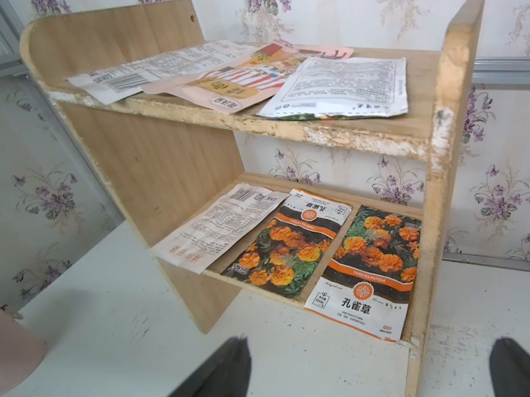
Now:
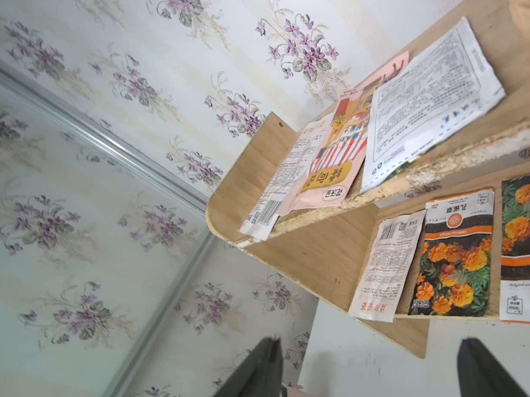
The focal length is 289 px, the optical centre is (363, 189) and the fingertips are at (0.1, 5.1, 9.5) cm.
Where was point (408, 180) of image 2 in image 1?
[304, 132]
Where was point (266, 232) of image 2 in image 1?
[111, 98]
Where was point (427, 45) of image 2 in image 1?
[369, 57]
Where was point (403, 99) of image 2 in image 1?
[332, 74]
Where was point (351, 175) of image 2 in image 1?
[252, 100]
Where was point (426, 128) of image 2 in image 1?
[341, 102]
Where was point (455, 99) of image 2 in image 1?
[372, 99]
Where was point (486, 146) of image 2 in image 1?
[377, 139]
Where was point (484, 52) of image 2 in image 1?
[406, 85]
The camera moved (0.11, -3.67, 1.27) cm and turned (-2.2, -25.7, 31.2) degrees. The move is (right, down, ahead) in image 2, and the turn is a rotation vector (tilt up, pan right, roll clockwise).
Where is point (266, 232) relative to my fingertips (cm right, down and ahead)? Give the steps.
Match in image 1: (111, 98)
Lens distortion: small, but non-square pixels can throw off triangulation
Estimated depth: about 30.1 cm
Right of the camera: about -10.2 cm
Down from the camera: about 4.2 cm
Offset = (right, down, depth) - fingertips = (-10.2, 4.2, 30.1) - (0.1, 5.1, 9.5) = (-10.3, -0.9, 20.6) cm
If I closed now, would that point be between the fingertips? no
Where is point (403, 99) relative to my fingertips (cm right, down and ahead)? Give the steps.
Match in image 1: (332, 74)
Lens distortion: small
Corrected for the turn = (332, 74) rotated by (2.2, 25.7, -31.2) degrees = (398, 59)
Disparity in y = 59 - 99 = -40 px
Pixels from centre = 59 - 189 = -130 px
Depth = (focal length * move down - pixels from centre * move ahead) / disparity = (289 * (-3.67) - (-130) * 1.27) / (-40) = (-1060.63 - (-165.1)) / (-40) = -895.53 / (-40) = 22.4 cm
Right of the camera: about 3.1 cm
Down from the camera: about -6.5 cm
Offset = (right, down, depth) - fingertips = (3.1, -6.5, 22.4) - (0.1, 5.1, 9.5) = (3.0, -11.6, 12.9) cm
If I closed now, would that point be between the fingertips? no
